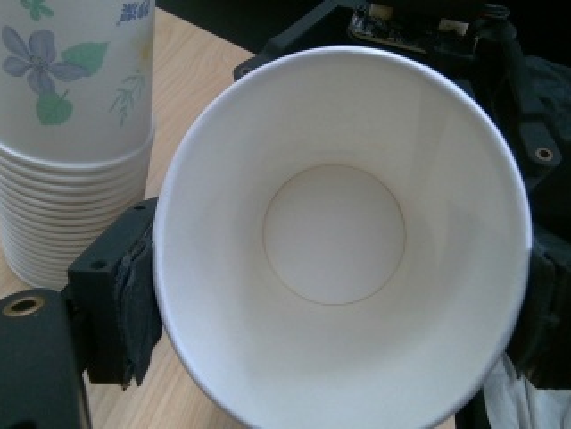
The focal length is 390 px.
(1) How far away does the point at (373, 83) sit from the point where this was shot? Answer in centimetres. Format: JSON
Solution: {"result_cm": 8.4}
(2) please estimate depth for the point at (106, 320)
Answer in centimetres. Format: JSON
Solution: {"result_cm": 6.9}
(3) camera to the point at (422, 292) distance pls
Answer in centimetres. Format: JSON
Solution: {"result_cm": 10.0}
